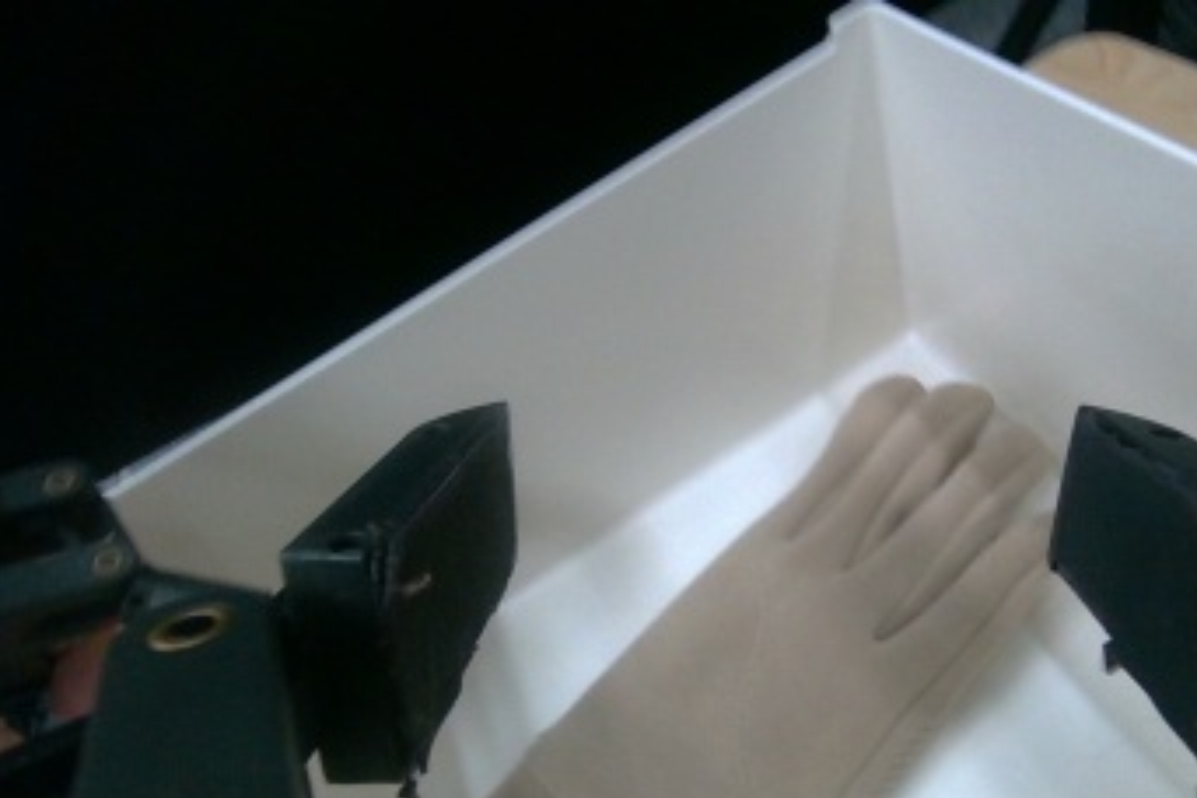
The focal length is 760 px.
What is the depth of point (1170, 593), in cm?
7.6
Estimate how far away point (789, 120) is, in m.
0.231
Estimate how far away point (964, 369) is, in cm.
30.0
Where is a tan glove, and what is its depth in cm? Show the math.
Position in the image: (729, 726)
Edges: (694, 585), (891, 770)
Size in the image = √((891 - 694)² + (770 - 585)²) = 270 px
Physical size ≈ 7.9 cm
Distance = focal length · physical size / size in the image = 760 · 7.9 / 270 = 22.2 cm
